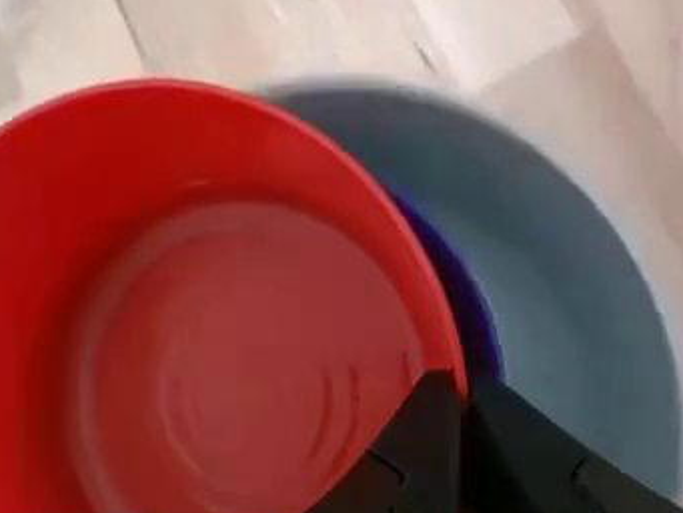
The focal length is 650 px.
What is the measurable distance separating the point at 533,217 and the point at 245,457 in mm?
105

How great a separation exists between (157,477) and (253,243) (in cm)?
6.1

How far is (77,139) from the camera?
0.452 feet

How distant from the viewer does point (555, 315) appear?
7.16 inches

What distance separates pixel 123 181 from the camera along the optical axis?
5.86 inches

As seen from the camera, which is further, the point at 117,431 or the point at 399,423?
the point at 117,431

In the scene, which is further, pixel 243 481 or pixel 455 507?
pixel 243 481

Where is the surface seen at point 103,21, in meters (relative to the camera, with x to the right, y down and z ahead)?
(-0.083, -0.083, 0.242)

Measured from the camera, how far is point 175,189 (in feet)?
0.502

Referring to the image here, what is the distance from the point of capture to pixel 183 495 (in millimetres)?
156

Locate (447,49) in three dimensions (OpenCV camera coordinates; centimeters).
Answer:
(3.4, -6.5, 20.6)

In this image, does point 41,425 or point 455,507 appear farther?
point 41,425

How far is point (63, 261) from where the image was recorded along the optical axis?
0.156 metres

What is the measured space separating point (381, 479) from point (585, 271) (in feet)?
0.437

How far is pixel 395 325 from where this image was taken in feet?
0.474

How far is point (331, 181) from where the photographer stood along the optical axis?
0.129 metres

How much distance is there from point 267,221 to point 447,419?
0.082 metres

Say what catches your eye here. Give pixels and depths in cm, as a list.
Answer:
- red bowl (147, 357): 16.1 cm
